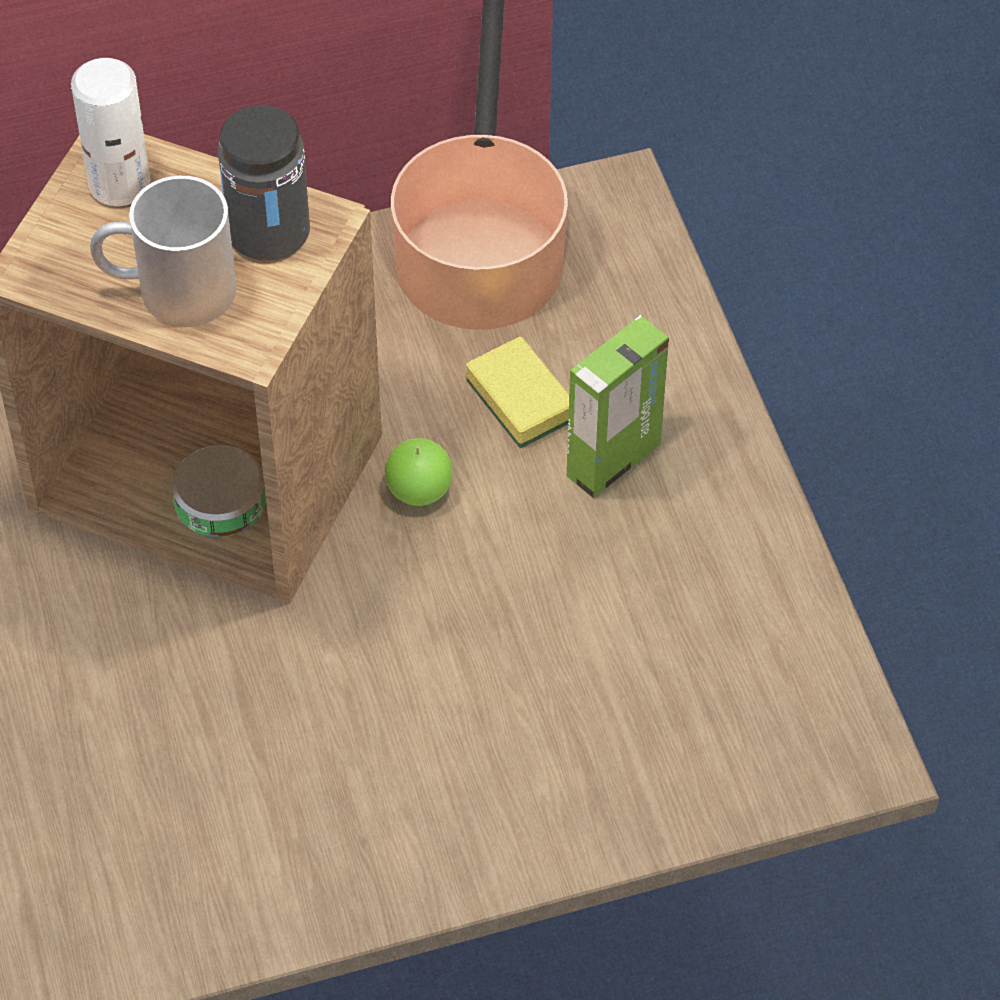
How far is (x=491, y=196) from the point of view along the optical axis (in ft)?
9.615

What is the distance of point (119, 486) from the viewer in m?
2.725

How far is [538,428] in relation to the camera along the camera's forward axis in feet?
9.042

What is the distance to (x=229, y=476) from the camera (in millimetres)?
2688

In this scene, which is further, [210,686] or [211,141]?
[211,141]

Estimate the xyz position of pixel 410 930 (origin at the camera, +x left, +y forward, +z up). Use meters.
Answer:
(0.076, 2.477, -0.364)

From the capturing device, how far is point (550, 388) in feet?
9.093

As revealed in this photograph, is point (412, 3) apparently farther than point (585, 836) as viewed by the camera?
Yes

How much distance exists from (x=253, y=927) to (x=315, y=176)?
119.2cm

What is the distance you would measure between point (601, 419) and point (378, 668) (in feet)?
0.984

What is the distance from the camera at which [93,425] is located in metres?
2.765

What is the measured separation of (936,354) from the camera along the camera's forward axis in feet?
12.715

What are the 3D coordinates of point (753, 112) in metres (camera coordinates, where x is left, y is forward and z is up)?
(-0.356, 4.122, 0.545)

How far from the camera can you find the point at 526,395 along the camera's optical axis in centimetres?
276.7

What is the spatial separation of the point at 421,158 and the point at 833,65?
1.458 meters

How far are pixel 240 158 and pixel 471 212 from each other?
58.2cm

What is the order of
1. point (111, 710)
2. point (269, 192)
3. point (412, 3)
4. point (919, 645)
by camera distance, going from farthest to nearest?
point (919, 645)
point (412, 3)
point (111, 710)
point (269, 192)
